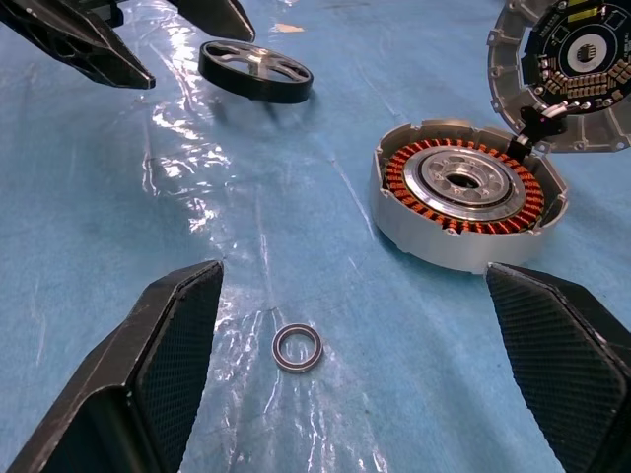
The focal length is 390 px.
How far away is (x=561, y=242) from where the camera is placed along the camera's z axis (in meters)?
0.199

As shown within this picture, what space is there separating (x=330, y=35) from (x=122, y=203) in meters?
0.267

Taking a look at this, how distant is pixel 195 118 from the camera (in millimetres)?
271

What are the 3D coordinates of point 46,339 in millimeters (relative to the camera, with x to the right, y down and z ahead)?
(-107, 40, 157)

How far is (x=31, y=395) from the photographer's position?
0.466ft

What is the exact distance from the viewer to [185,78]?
309 mm

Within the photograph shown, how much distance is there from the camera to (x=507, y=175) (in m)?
0.190

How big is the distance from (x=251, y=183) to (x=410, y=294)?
10.8 cm

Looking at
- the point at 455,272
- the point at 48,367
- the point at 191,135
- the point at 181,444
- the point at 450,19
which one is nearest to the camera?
the point at 181,444

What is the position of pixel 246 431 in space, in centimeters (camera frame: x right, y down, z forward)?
(-2.2, 6.6, 13.4)

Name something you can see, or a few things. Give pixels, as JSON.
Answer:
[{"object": "spoked rotor", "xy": [254, 71]}, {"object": "small metal ring", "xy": [297, 349]}]

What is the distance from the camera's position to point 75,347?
0.509ft

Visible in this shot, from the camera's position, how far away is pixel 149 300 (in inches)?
2.95

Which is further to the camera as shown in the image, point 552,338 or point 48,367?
point 48,367

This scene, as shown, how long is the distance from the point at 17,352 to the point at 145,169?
0.117 metres

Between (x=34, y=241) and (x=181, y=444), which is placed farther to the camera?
(x=34, y=241)

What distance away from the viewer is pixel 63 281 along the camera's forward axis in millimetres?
177

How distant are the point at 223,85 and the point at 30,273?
0.508 ft
